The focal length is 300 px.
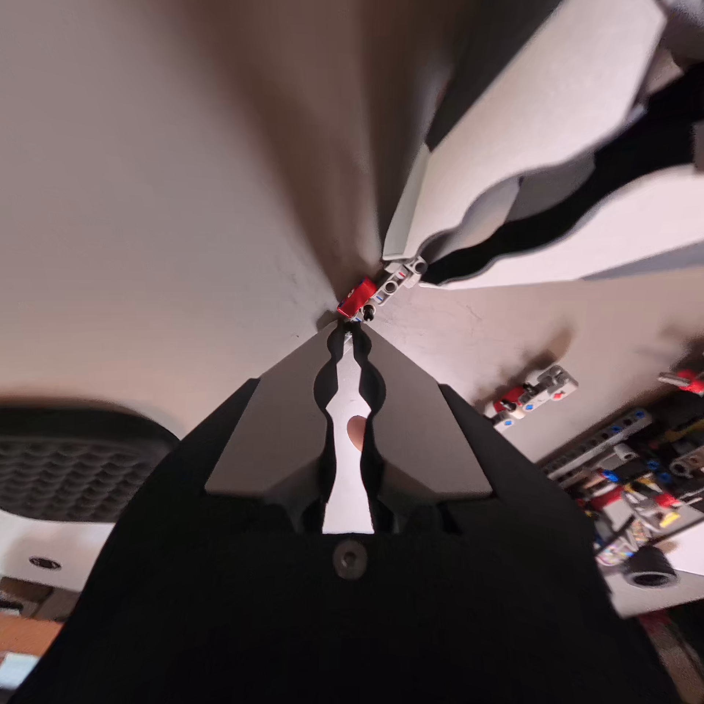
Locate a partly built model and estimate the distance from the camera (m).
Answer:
(628, 476), 0.193 m

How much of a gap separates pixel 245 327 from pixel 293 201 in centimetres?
7.4

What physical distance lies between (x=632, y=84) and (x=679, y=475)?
21.7 cm

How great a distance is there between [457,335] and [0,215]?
0.233 m

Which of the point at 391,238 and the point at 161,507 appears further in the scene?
the point at 391,238

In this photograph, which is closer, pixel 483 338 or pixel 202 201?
pixel 202 201

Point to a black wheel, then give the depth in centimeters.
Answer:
[647, 571], 27.6 centimeters

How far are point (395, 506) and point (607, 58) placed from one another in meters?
0.098

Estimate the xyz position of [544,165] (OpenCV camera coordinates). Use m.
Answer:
(0.046, -0.045, 0.071)

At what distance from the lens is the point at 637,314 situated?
15.8 centimetres

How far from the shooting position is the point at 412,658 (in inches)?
1.57

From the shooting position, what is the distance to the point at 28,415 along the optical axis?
0.671 ft

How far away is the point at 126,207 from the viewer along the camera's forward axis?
0.136 m

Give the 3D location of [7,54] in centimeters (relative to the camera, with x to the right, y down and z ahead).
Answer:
(-12.5, -10.8, 10.7)

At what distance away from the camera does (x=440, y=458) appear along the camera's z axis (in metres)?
0.071

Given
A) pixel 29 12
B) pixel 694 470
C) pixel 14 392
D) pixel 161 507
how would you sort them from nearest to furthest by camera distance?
pixel 161 507 → pixel 29 12 → pixel 694 470 → pixel 14 392

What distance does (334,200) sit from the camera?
132mm

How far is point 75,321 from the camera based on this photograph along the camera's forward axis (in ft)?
0.557

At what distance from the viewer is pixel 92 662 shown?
40 millimetres
